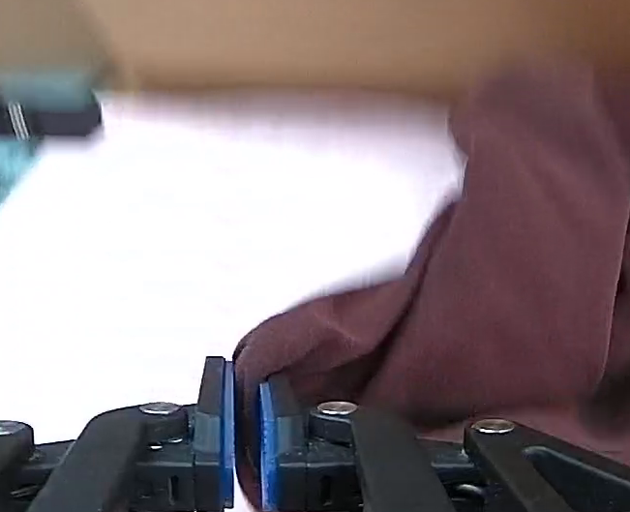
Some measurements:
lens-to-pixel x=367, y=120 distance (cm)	53.3
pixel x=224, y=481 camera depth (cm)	9.4
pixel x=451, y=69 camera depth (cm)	49.8
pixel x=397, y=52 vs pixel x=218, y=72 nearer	pixel x=397, y=52
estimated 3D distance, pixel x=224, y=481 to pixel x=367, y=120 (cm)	46.1
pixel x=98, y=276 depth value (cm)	50.7
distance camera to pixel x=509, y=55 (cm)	46.3
